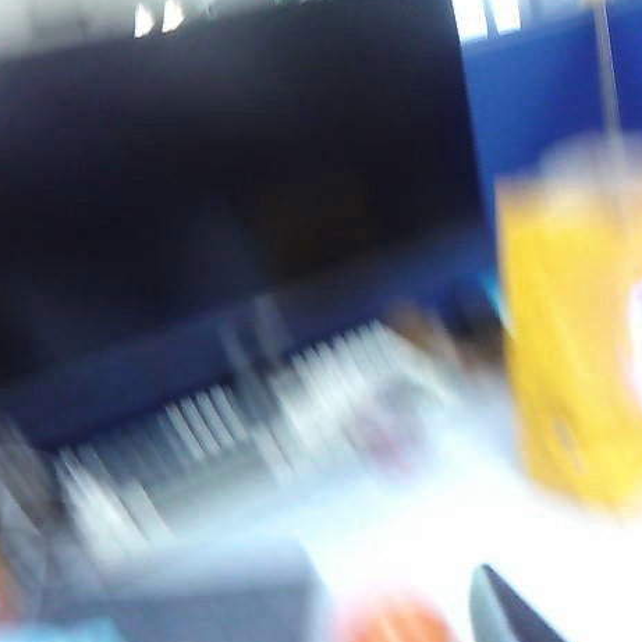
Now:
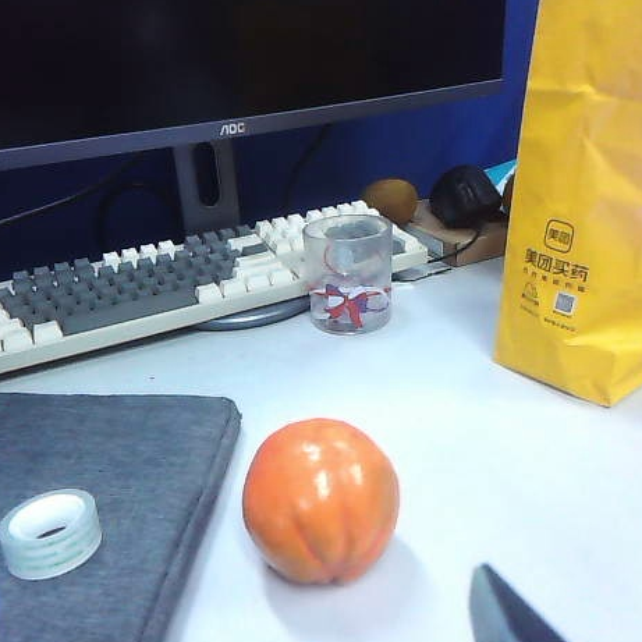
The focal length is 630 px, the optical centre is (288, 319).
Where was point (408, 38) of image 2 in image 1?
[396, 201]
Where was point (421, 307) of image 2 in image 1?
[449, 425]
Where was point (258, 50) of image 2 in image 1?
[276, 241]
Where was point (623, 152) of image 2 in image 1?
[583, 323]
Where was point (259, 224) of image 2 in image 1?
[296, 363]
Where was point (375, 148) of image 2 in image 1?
[383, 275]
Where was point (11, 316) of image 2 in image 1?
[107, 493]
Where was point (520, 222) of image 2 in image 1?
[516, 371]
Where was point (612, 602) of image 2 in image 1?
out of view
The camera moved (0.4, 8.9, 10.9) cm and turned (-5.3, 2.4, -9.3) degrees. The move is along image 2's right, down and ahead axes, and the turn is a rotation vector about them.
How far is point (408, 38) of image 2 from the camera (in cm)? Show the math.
Same point in image 1: (396, 201)
Lens distortion: small
Corrected for the turn = (396, 201) rotated by (5.3, -2.4, 9.3) degrees = (394, 158)
Shift in y = 158 − 38 = 120 px
Pixels from centre = 158 − 319 = -161 px
Depth = (focal length × move down − pixels from centre × move ahead) / shift = (630 × 8.9 − (-161) × 10.9) / 120 = (5607 − (-1754.9)) / 120 = 7361.9 / 120 = 61.3 cm
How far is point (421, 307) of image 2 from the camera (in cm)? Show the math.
Same point in image 1: (449, 425)
Lens distortion: small
Corrected for the turn = (449, 425) rotated by (5.3, -2.4, 9.3) degrees = (405, 387)
Shift in y = 387 − 307 = 80 px
Pixels from centre = 387 − 319 = 68 px
Depth = (focal length × move down − pixels from centre × move ahead) / shift = (630 × 8.9 − 68 × 10.9) / 80 = (5607 − 741.2) / 80 = 4865.8 / 80 = 60.8 cm
